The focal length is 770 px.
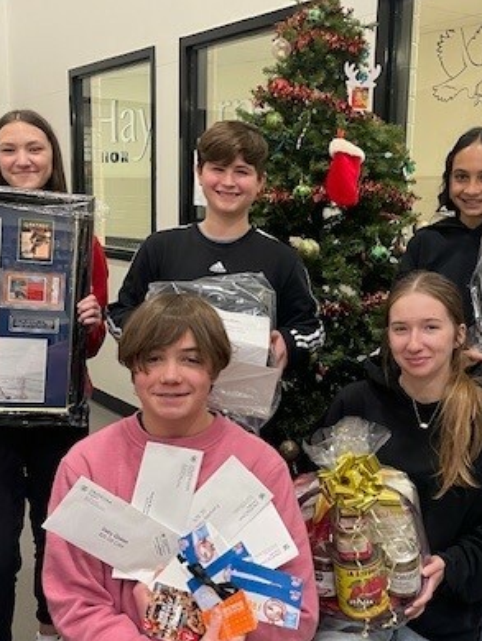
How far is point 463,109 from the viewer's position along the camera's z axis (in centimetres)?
290

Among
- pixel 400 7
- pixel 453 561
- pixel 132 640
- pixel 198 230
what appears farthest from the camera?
pixel 400 7

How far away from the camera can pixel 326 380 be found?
8.15 ft

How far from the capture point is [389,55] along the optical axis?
2.97m

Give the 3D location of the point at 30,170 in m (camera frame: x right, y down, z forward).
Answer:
(-0.54, -0.39, 2.03)

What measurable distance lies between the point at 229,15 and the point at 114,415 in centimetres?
256

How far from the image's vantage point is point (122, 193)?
5.02 metres

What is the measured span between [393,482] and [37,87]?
5.03 meters

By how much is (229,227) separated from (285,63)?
710 millimetres

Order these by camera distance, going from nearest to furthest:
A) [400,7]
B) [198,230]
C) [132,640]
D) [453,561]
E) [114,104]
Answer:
1. [132,640]
2. [453,561]
3. [198,230]
4. [400,7]
5. [114,104]

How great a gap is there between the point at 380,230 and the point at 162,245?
718mm

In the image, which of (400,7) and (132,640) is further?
(400,7)

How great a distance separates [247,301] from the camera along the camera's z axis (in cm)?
197

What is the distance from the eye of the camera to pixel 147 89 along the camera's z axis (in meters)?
4.66

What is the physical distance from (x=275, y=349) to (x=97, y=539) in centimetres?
76

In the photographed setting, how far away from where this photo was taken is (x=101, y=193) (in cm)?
534

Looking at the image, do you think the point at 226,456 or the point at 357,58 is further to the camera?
the point at 357,58

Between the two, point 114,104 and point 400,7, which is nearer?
point 400,7

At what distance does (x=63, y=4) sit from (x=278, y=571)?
4888mm

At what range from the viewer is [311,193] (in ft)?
7.85

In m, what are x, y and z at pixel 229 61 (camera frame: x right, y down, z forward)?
(-0.06, -1.33, 4.04)

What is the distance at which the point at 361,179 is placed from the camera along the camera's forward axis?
8.00 feet

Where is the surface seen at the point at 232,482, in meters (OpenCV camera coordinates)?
(-0.01, 0.30, 1.40)
